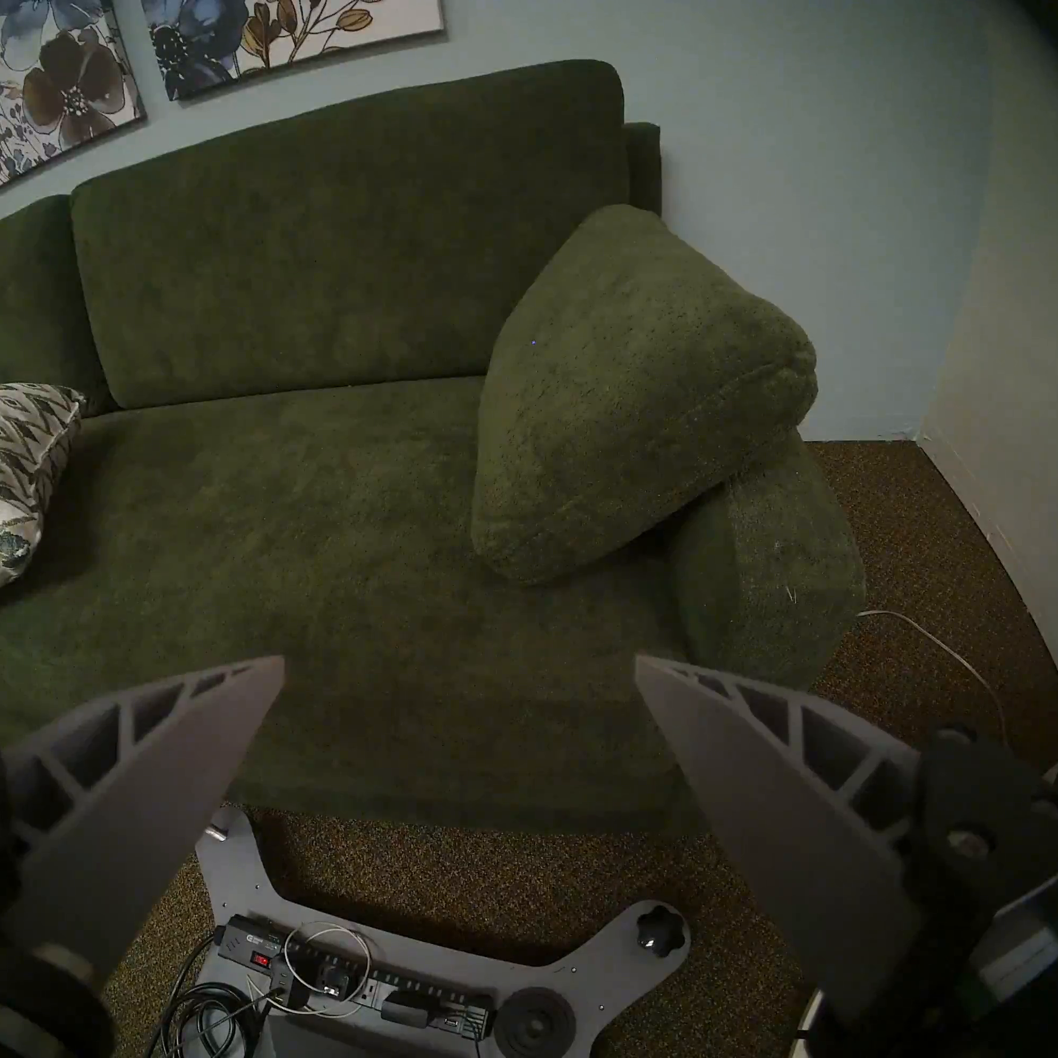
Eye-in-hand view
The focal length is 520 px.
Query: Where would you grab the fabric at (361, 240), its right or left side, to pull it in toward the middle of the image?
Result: right
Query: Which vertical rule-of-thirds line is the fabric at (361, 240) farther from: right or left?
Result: right
